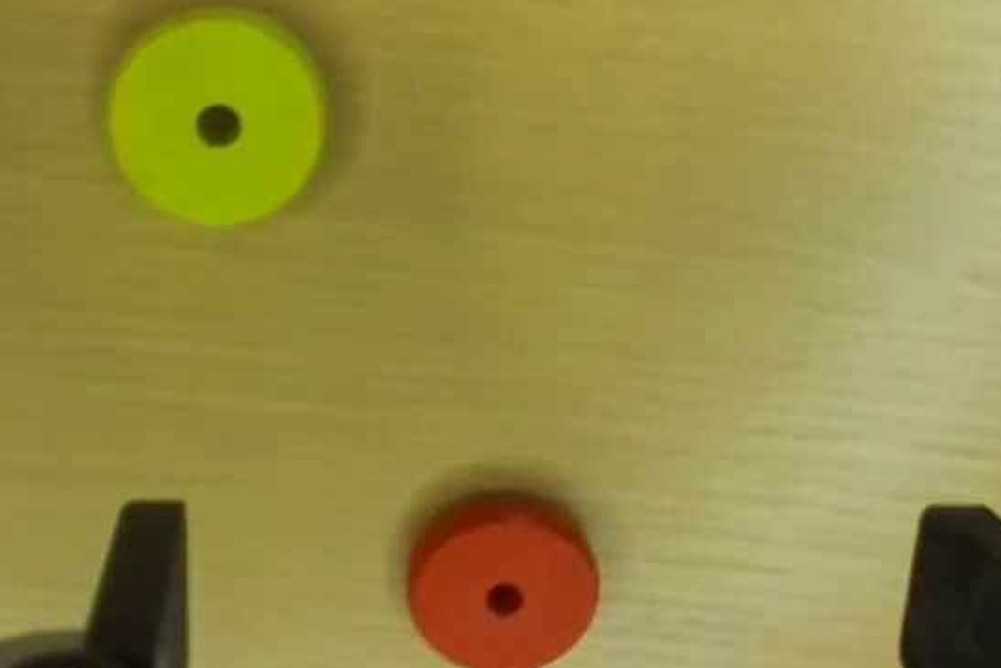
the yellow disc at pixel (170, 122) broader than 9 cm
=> No
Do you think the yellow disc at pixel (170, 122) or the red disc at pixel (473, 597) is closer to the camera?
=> yellow disc
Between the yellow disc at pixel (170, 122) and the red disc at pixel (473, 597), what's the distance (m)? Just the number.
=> 0.109
